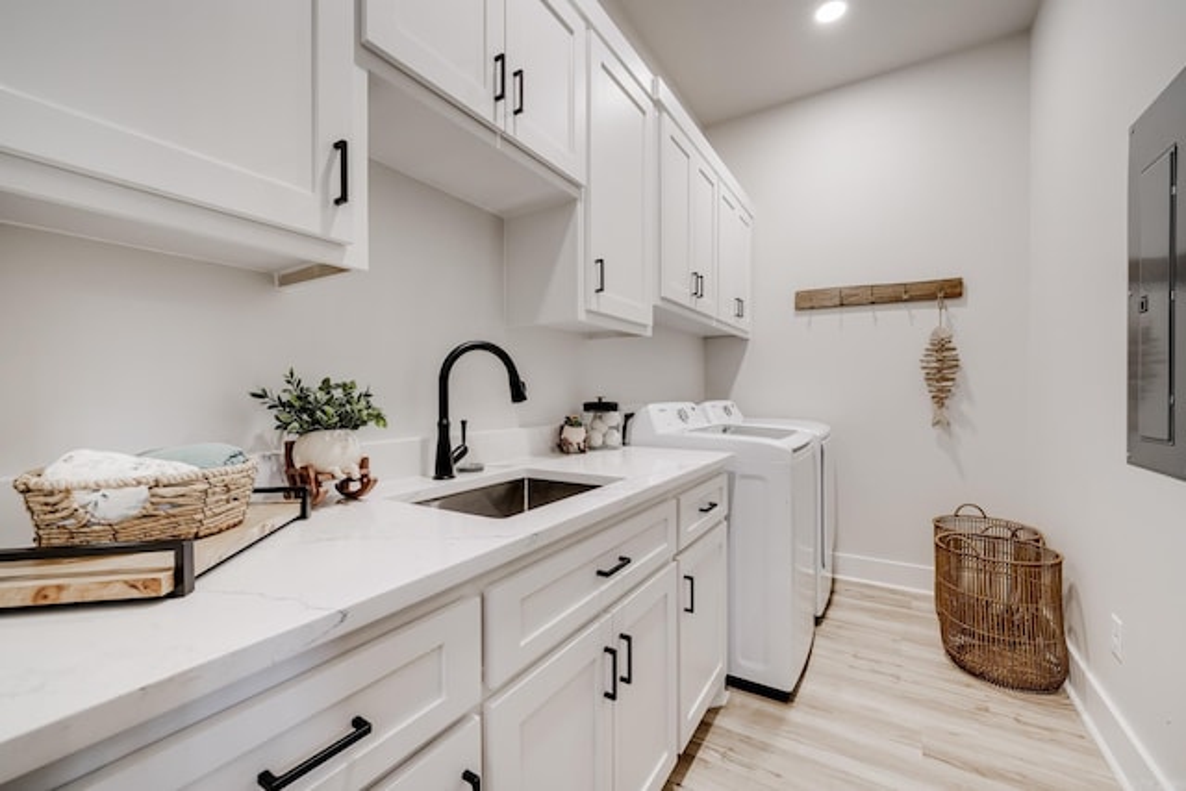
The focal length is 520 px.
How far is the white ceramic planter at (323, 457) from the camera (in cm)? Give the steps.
Edges: (292, 454), (363, 454)
True size ≈ 14.2 cm
Size in pixels = 363 - 292 = 71 px
Distance = focal length * true size / size in pixels = 520 * 14.2 / 71 = 104.0 cm
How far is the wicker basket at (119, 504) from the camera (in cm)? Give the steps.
Edges: (25, 510), (251, 498)
True size ≈ 28.9 cm
Size in pixels = sqrt((251 - 25)^2 + (510 - 498)^2) = 226 px
Distance = focal length * true size / size in pixels = 520 * 28.9 / 226 = 66.5 cm
